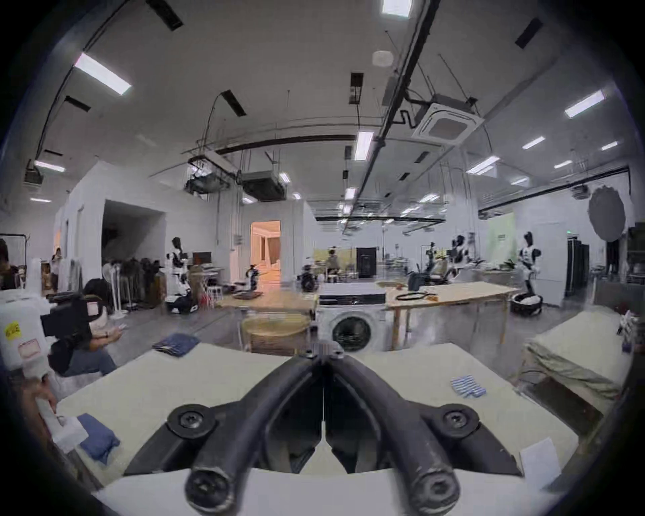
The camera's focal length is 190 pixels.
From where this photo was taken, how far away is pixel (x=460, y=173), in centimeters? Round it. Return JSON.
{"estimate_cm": 541}

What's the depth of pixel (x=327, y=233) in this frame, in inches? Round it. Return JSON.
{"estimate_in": 341}

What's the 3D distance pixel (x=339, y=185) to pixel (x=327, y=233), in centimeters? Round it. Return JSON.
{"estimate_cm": 260}

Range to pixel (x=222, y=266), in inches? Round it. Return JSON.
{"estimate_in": 231}

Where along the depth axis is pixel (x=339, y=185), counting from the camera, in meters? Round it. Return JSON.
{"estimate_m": 9.00}

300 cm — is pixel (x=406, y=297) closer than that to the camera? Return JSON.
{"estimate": true}

